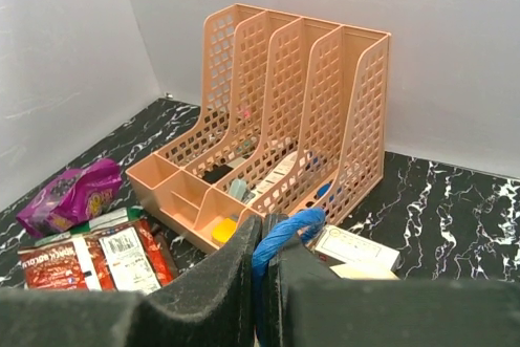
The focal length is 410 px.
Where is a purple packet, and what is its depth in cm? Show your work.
Pixel: (80, 194)
Endpoints: (21, 223), (119, 174)
Apparent span = sqrt((119 - 21)^2 + (223 - 174)^2) = 110 px
True span ≈ 17.7 cm
Depth = focal length * true span / apparent span = 410 * 17.7 / 110 = 66.0 cm
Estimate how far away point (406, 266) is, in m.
0.61
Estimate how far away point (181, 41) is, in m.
0.96
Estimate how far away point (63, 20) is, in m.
0.84
